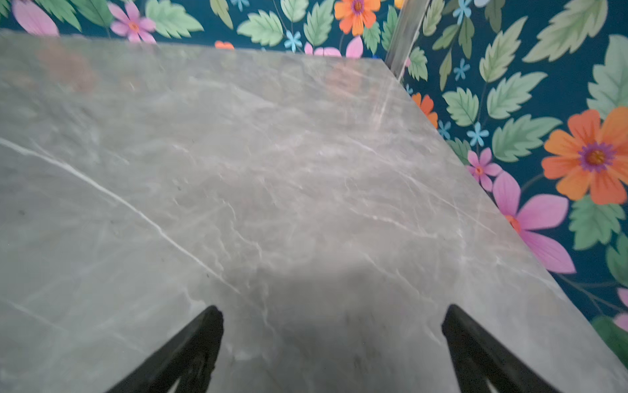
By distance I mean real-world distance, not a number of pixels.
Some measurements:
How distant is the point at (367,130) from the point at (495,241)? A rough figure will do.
183 mm
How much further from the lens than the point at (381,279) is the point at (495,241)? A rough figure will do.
31 mm
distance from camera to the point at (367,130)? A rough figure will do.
291 mm
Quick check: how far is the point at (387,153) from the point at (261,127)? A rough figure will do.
155 mm
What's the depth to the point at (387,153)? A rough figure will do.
268 mm
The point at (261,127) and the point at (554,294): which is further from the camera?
the point at (261,127)
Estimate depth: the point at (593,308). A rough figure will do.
212 mm
